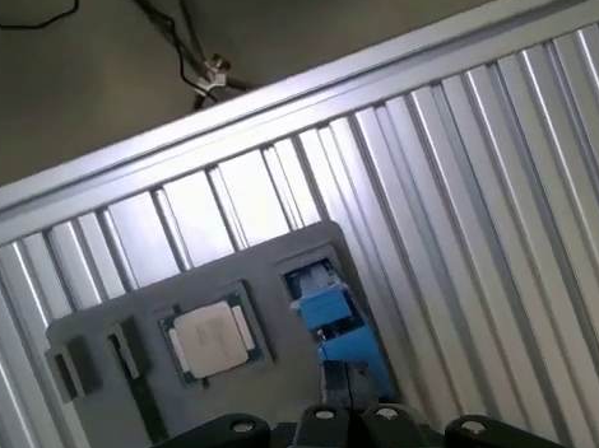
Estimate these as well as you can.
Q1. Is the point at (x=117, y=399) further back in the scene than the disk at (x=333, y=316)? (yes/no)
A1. Yes.

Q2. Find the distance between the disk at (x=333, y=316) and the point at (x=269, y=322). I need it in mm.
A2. 165 mm.

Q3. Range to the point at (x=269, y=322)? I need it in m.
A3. 0.328 m.

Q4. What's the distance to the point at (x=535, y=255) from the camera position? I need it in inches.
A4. 13.1 in.

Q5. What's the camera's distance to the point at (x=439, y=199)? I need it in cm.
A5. 33.2 cm.

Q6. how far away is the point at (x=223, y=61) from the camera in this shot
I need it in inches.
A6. 32.2 in.

